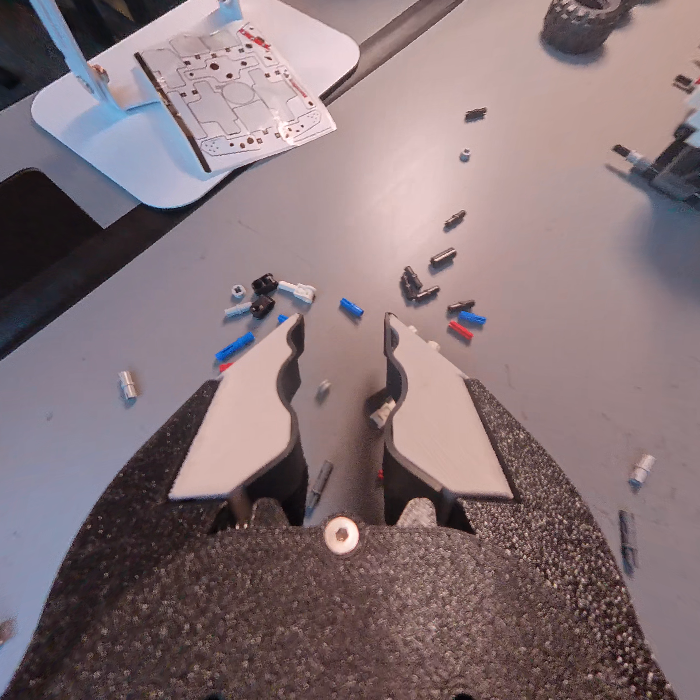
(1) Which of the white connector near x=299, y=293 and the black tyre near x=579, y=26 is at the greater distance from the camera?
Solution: The black tyre
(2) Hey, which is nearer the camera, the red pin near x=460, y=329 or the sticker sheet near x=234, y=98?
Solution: The red pin
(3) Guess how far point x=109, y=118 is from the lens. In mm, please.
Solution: 218mm
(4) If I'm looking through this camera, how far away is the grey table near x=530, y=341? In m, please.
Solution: 0.177m
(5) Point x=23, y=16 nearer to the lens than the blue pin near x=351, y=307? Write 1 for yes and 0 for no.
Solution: 0
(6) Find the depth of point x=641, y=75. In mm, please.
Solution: 249mm
